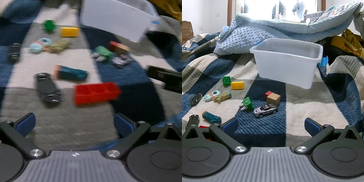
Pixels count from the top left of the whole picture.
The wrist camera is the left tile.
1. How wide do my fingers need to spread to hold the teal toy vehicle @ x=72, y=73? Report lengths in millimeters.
22 mm or so.
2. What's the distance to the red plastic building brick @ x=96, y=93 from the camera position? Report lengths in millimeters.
Its depth is about 213 mm.
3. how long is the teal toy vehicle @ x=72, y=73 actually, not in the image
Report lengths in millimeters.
It comes to about 58 mm.
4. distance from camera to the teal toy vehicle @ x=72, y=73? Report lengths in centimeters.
Roughly 23.4 cm from the viewpoint.
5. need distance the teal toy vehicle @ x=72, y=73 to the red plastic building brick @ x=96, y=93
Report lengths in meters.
approx 0.057 m
